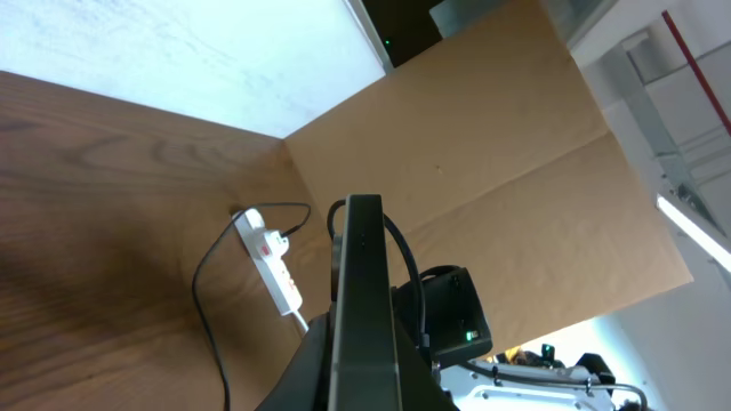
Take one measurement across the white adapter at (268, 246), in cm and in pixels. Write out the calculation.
True size: about 20.4 cm
Edges: (249, 209), (299, 306)
Size in pixels = sqrt((299 - 249)^2 + (306 - 209)^2) = 109 px
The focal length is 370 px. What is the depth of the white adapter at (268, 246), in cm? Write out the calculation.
Depth = focal length * true size / size in pixels = 370 * 20.4 / 109 = 69.2 cm
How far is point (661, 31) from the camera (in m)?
2.557
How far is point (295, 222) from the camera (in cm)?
91.2
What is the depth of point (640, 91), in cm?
271.3
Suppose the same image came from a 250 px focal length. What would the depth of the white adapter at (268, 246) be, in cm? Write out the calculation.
Depth = focal length * true size / size in pixels = 250 * 20.4 / 109 = 46.8 cm
